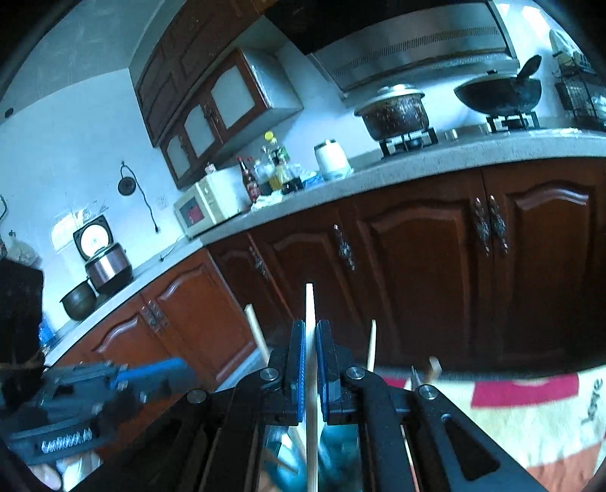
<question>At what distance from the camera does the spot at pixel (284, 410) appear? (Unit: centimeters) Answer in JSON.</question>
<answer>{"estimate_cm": 7}</answer>
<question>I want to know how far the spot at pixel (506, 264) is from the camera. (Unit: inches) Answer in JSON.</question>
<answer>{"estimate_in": 17}</answer>
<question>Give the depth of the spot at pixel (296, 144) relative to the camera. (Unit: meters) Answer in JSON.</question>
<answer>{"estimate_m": 1.17}</answer>
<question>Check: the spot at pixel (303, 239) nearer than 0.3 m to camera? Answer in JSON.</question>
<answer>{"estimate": false}</answer>
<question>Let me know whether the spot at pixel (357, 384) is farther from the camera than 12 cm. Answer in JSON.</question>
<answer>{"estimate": false}</answer>
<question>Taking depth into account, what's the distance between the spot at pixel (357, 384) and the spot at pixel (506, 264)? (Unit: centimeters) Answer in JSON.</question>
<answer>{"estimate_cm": 60}</answer>
